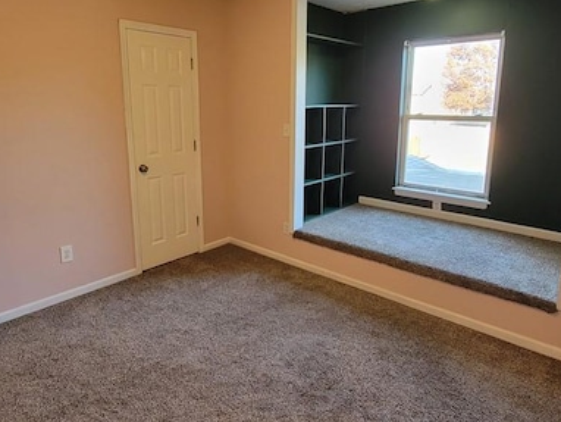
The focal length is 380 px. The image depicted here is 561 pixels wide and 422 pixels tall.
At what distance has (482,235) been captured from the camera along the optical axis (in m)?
3.54

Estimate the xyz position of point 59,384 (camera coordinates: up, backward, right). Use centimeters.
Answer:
(-87, -208, -114)

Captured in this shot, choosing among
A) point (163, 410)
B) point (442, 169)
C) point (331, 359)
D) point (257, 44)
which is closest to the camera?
point (163, 410)

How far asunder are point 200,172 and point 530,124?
3042 mm

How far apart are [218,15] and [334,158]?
6.51ft

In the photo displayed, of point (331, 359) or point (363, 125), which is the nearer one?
point (331, 359)

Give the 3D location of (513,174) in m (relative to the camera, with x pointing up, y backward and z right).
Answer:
(0.37, -3.60, 2.18)

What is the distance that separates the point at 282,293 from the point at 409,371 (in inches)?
42.4

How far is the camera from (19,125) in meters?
2.40

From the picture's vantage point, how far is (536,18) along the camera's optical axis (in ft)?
10.4

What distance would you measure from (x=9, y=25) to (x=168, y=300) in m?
2.09

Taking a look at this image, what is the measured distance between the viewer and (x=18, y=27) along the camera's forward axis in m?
2.25

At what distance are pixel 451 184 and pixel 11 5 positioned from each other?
4018 mm

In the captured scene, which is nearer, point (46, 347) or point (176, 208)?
point (46, 347)

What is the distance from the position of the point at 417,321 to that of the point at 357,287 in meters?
0.55

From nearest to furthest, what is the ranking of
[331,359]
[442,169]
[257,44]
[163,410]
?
1. [163,410]
2. [331,359]
3. [257,44]
4. [442,169]

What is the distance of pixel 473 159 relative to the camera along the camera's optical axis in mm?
3825

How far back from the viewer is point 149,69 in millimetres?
2934

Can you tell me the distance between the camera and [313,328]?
8.47 ft

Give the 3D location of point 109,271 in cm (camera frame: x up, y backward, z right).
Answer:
(-46, -309, -136)

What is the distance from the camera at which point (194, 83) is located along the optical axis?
10.7ft

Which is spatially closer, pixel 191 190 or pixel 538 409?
pixel 538 409

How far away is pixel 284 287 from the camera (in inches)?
122
